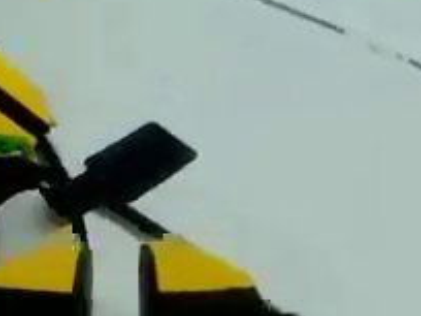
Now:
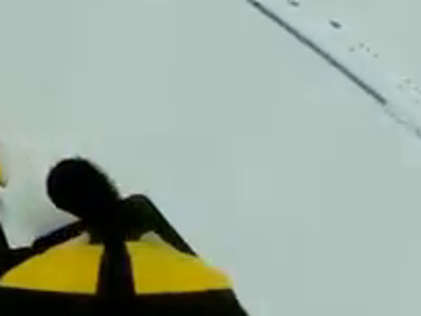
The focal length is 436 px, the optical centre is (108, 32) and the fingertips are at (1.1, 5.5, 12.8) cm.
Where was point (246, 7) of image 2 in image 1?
out of view
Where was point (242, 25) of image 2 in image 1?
[221, 3]
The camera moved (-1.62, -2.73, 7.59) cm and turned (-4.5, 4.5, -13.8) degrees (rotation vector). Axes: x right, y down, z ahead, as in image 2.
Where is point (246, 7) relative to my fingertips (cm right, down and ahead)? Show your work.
Match in image 1: out of view, so can't triangulate
Estimated depth ≈ 28.1 cm
Right of the camera ≈ 9.2 cm
Down from the camera ≈ -1.7 cm
From the fingertips = (right, down, depth) - fingertips = (9.2, -1.7, 28.1) - (1.1, 5.5, 12.8) = (8.1, -7.2, 15.3) cm
Between the fingers? no
